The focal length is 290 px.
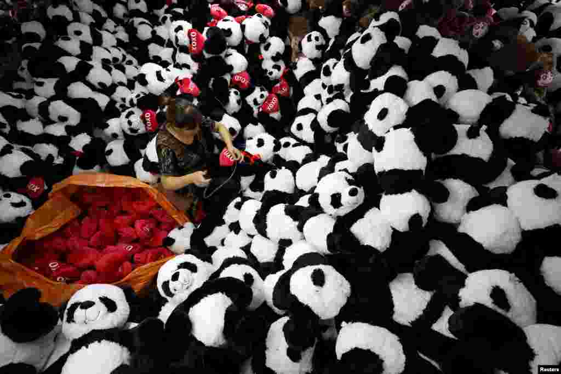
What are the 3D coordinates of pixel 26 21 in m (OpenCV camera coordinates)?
(-1.92, -1.25, 2.21)

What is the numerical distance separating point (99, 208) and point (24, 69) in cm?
118

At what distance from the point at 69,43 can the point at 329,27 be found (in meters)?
1.99

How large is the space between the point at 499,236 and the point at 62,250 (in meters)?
2.23

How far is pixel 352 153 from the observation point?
1.19 meters

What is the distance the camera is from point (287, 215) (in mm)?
1391

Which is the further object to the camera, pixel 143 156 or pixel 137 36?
pixel 137 36

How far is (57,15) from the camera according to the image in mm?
2326

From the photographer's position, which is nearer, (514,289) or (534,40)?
(514,289)

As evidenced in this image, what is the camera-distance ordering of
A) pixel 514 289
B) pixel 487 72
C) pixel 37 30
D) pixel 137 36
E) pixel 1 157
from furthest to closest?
pixel 137 36, pixel 37 30, pixel 1 157, pixel 487 72, pixel 514 289

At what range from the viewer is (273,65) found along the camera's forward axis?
8.15 feet

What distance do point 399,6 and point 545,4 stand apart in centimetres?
153

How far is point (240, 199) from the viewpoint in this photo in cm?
189

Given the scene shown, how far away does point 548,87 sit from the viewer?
173 centimetres

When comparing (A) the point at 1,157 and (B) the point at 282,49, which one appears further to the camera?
(B) the point at 282,49

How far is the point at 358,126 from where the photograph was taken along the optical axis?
1.32 meters

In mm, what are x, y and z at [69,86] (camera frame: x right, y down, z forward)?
(-1560, -741, 2162)

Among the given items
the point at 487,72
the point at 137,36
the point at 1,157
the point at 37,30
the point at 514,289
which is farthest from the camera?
the point at 137,36

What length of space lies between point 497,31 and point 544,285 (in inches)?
43.9

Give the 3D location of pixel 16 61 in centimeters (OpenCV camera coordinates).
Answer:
(-185, -88, 204)

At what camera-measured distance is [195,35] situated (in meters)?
2.26

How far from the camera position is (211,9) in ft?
8.45

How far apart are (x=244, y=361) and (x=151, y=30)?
3.07 m
